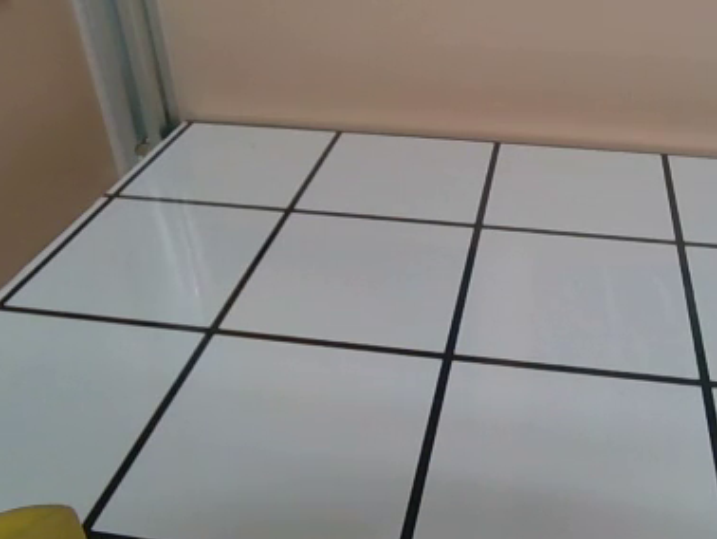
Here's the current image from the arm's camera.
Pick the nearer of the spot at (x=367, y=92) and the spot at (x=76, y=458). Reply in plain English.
The spot at (x=76, y=458) is in front.
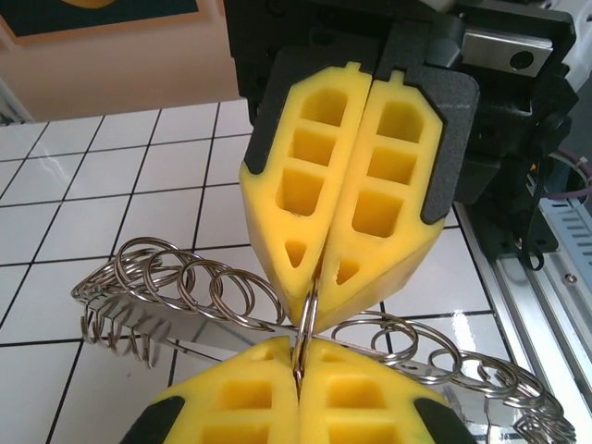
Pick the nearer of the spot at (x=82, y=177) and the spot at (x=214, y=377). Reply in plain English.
The spot at (x=214, y=377) is in front.
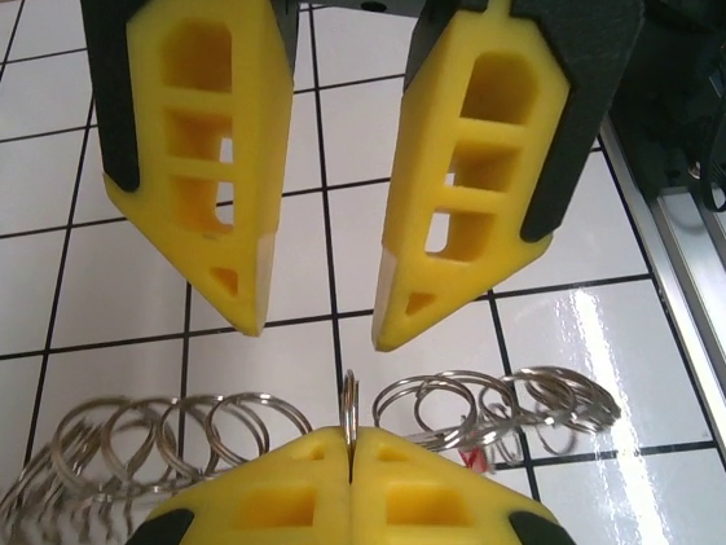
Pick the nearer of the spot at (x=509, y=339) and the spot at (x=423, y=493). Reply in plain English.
The spot at (x=423, y=493) is in front.
